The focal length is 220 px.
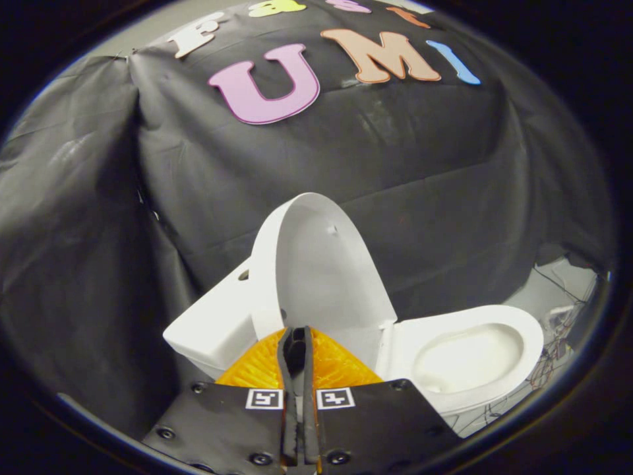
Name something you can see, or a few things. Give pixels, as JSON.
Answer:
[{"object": "pale floor", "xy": [562, 290]}, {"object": "toilet lid", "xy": [318, 264]}]

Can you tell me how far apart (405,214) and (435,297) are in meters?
0.399

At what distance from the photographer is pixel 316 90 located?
449 millimetres

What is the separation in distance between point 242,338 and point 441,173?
682 millimetres

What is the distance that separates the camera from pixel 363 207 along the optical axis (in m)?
0.583

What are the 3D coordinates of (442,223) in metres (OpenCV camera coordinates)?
(0.407, -0.056, 0.611)

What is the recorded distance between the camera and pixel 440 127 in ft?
1.633

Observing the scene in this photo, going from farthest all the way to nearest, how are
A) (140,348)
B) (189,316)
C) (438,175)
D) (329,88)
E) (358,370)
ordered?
(438,175) > (329,88) > (140,348) > (189,316) > (358,370)

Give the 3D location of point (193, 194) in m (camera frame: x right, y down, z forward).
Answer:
(-0.341, -0.143, 0.524)

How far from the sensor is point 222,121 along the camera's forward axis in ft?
1.556

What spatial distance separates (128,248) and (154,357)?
0.925ft

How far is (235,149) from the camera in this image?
1.665 ft

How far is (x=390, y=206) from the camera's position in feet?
1.926

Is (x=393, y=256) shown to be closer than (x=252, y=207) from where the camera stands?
No

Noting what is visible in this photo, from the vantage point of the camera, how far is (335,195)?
1.869 ft

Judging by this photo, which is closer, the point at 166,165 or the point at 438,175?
the point at 166,165

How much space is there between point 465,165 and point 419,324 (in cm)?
57.8

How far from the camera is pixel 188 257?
54.3cm
